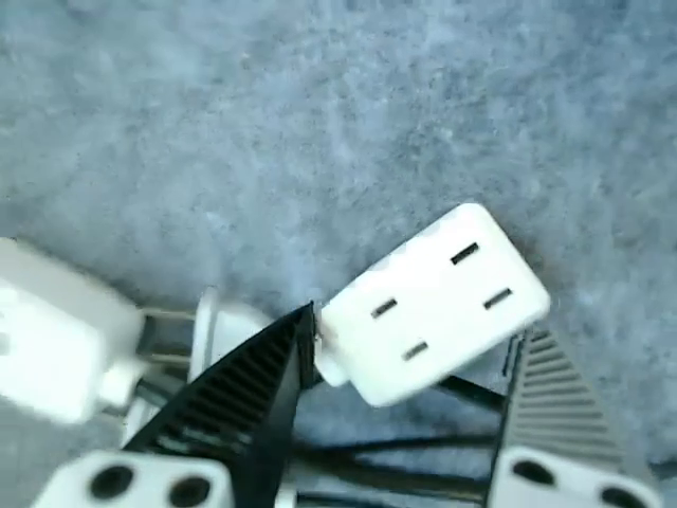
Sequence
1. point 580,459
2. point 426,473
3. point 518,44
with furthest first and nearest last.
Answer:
point 426,473 > point 518,44 > point 580,459

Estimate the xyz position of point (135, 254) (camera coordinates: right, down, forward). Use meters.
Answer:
(-0.054, 0.000, 0.127)

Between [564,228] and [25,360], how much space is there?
0.442ft

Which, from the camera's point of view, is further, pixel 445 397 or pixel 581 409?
pixel 445 397

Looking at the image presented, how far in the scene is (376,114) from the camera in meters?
0.109

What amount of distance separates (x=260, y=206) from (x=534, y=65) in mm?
70

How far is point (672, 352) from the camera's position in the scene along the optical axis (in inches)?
5.14

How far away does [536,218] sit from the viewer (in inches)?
4.59

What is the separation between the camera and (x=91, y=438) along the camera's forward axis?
158 millimetres

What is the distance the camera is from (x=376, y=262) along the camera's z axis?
12.4 cm

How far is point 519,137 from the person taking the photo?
4.29 inches

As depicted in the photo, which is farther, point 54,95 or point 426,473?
point 426,473

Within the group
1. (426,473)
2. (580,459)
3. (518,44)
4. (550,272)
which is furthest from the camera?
(426,473)

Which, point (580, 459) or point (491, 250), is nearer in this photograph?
point (580, 459)

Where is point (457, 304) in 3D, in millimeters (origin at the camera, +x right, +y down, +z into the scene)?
(28, 12, 112)

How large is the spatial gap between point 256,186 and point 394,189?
3.4cm

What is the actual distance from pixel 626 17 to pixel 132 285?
13.3cm

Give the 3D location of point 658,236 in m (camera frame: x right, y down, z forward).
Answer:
(0.078, -0.004, 0.117)

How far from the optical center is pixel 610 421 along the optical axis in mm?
86

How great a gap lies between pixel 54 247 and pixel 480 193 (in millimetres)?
111

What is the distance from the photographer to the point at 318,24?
10.2 cm

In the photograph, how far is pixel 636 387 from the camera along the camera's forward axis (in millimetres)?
136
